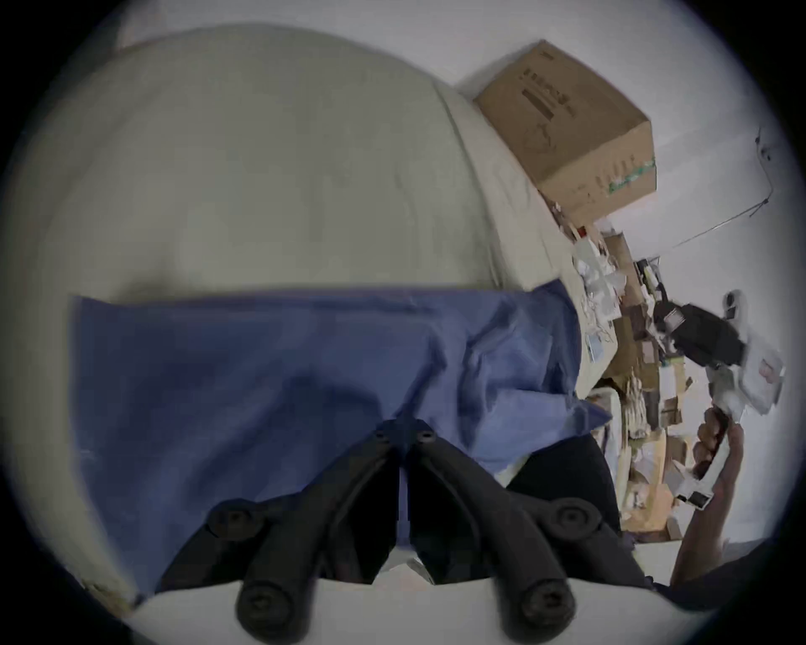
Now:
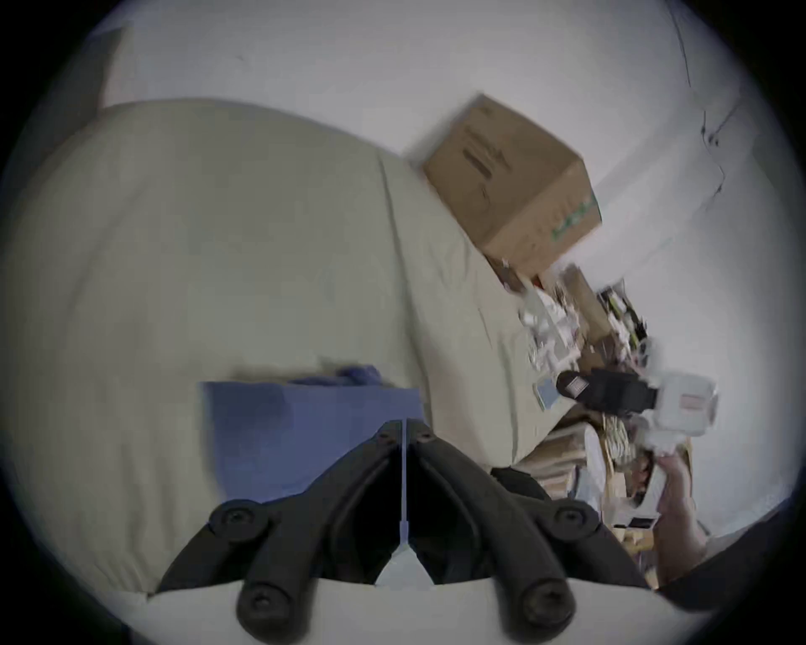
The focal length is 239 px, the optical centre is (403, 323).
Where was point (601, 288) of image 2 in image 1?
[637, 259]
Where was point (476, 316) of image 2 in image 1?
[542, 249]
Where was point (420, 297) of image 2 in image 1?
[496, 213]
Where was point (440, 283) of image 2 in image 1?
[510, 206]
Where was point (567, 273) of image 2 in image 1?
[608, 236]
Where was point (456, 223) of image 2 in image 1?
[512, 158]
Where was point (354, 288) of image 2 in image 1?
[433, 184]
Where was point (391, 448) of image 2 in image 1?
on the gripper
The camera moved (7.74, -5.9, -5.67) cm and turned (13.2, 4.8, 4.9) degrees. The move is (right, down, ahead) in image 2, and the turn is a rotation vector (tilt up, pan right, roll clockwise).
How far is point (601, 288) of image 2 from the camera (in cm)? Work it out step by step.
In image 1: (637, 259)
Lens distortion: too large to triangulate
Depth by eye ≈ 190.3 cm
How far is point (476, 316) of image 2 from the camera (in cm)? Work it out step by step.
In image 1: (542, 249)
Lens distortion: too large to triangulate
Depth by eye ≈ 55.8 cm
